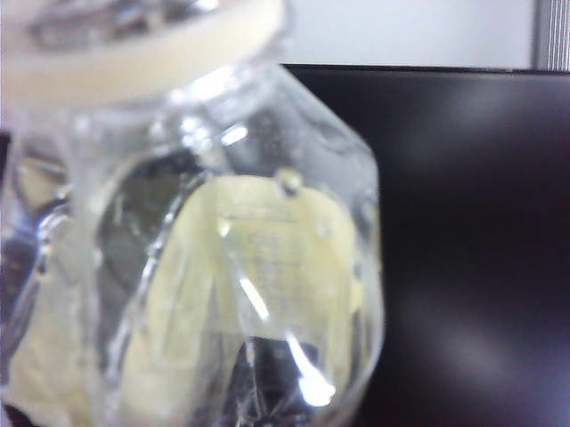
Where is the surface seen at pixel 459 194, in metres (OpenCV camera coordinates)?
(0.090, -0.010, 0.217)

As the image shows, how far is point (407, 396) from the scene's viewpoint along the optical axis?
0.702 feet

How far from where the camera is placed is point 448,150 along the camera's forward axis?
0.717ft

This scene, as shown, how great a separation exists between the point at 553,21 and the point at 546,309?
25.1 centimetres

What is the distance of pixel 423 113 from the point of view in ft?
0.722

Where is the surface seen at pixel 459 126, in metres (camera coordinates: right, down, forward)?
(0.091, -0.046, 0.218)

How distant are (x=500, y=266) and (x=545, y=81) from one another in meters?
0.100

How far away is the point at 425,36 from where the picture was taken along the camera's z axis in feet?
1.092

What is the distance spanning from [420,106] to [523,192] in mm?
70

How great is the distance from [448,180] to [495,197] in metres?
0.026

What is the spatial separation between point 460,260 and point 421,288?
25 millimetres

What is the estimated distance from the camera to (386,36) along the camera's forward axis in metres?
0.335

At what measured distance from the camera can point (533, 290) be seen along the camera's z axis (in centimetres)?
21.1

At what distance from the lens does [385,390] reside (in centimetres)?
21.6

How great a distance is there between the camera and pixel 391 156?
0.221m

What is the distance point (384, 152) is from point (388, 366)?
4.53 inches

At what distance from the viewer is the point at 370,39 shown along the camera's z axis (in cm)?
33.6

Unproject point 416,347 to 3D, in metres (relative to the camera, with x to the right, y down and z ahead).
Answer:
(0.067, 0.072, 0.215)
